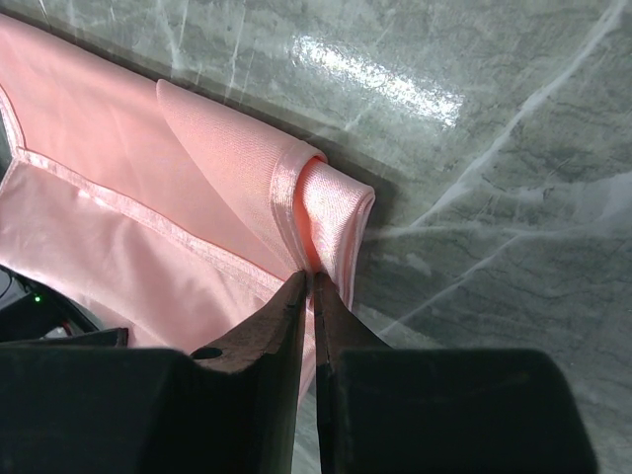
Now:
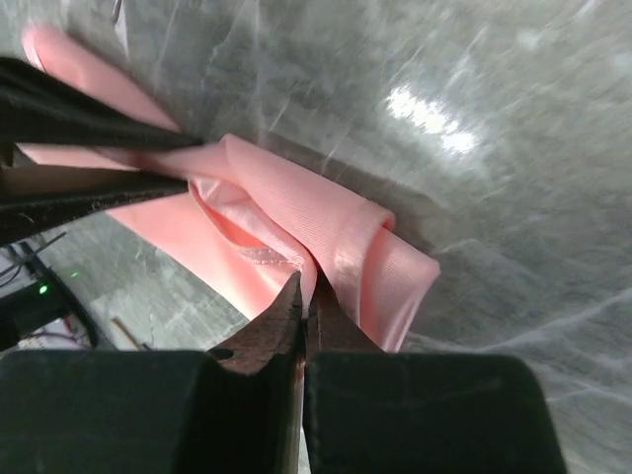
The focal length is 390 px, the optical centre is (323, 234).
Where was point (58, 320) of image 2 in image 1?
[59, 329]
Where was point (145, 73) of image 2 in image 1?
[63, 21]
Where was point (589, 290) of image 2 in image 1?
[492, 116]
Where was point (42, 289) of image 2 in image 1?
[38, 299]
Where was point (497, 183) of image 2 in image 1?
[384, 21]
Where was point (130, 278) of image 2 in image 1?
hidden
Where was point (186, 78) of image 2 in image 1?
[97, 13]
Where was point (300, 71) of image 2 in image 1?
out of view
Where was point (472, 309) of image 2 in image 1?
[396, 180]
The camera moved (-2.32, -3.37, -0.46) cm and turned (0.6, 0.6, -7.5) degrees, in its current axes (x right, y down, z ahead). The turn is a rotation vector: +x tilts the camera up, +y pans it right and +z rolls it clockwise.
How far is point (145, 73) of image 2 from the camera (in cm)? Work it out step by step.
Same point in image 1: (63, 21)
Lens distortion: small
Corrected for the turn = (63, 21) rotated by (-0.6, -0.6, 7.5) degrees = (89, -7)
Shift in y = -7 - 73 = -80 px
Pixels from centre = -7 - 234 = -241 px
Depth = (focal length * move down - pixels from centre * move ahead) / shift = (390 * (-3.37) - (-241) * (-0.46)) / (-80) = (-1314.3 - 110.86) / (-80) = -1425.16 / (-80) = 17.8 cm
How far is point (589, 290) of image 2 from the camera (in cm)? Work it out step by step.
Same point in image 1: (492, 116)
Lens distortion: small
Corrected for the turn = (492, 116) rotated by (-0.6, -0.6, 7.5) degrees = (500, 144)
Shift in y = 144 - 290 = -146 px
Pixels from centre = 144 - 234 = -90 px
Depth = (focal length * move down - pixels from centre * move ahead) / shift = (390 * (-3.37) - (-90) * (-0.46)) / (-146) = (-1314.3 - 41.4) / (-146) = -1355.7 / (-146) = 9.3 cm
